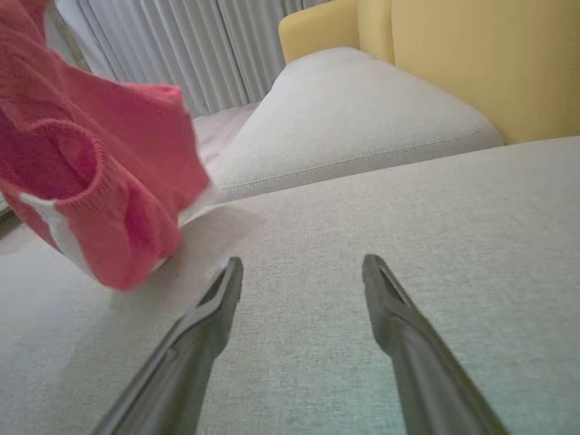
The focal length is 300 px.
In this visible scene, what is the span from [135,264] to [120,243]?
0.021 m

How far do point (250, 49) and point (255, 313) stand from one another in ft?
11.766

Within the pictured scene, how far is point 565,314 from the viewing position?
139 mm

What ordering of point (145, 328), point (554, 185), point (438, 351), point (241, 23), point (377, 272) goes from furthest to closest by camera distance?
1. point (241, 23)
2. point (554, 185)
3. point (145, 328)
4. point (377, 272)
5. point (438, 351)

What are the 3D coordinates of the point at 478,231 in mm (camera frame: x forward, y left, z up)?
(206, -134, -10)

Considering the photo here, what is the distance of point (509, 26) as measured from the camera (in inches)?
18.15

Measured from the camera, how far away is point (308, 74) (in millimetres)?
1275

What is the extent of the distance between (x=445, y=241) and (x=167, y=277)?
223mm

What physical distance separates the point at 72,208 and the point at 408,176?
291 millimetres

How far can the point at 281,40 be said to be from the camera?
2.506 meters

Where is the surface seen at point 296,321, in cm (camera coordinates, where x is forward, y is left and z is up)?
(17.8, -0.4, -6.3)

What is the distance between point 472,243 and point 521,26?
1.424 ft

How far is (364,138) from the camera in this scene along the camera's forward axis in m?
0.523

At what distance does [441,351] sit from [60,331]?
28.1 centimetres

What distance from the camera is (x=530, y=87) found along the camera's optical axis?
437mm

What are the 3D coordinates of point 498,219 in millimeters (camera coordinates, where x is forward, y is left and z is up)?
(213, -153, -1)

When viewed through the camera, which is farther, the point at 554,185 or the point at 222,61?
the point at 222,61

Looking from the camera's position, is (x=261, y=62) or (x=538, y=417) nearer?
(x=538, y=417)

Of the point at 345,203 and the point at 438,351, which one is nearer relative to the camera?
the point at 438,351

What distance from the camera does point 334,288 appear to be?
7.58 inches

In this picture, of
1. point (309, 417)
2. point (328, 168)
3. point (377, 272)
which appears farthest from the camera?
point (328, 168)

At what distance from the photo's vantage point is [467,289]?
16.7 centimetres

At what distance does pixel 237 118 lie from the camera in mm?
2915
